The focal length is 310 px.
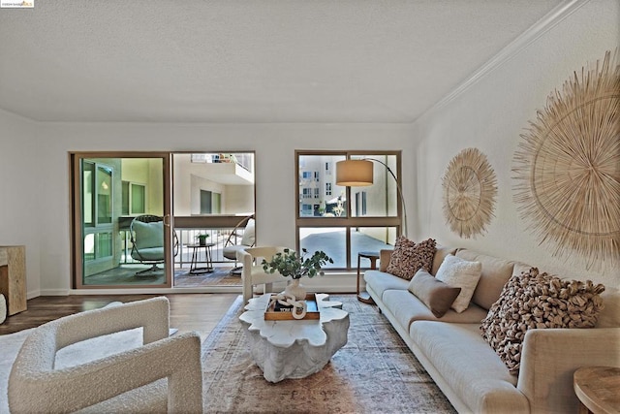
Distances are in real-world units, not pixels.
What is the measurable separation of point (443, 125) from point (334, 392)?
10.8 feet

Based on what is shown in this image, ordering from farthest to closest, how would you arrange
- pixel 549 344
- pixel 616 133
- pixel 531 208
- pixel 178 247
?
pixel 178 247 > pixel 531 208 > pixel 616 133 > pixel 549 344

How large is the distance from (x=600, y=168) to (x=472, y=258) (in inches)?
48.9

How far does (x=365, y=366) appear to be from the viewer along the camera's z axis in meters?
2.40

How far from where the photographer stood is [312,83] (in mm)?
3219

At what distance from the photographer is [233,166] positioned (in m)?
8.89

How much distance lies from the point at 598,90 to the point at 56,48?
12.7 feet

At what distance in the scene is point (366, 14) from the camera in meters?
2.07

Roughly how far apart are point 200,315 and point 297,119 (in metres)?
2.97

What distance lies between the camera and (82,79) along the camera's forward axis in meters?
3.09

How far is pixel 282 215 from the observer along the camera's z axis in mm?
4707

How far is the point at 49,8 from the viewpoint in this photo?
1.99 metres

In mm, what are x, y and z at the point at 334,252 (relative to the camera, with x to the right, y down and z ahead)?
(396, 730, 4891)

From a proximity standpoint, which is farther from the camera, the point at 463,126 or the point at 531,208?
the point at 463,126

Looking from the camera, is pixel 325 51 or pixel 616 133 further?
pixel 325 51

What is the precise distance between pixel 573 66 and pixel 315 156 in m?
3.27

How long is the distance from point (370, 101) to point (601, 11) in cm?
219

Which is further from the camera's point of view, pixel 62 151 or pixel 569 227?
pixel 62 151

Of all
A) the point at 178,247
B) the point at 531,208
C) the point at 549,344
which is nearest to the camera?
the point at 549,344

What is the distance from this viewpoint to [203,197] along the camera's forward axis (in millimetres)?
9969

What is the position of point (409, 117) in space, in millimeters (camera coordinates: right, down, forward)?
(1466, -1316, 4504)

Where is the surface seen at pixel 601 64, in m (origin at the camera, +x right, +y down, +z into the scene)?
(1.72, -0.84, 1.81)

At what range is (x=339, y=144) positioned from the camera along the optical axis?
4738 millimetres
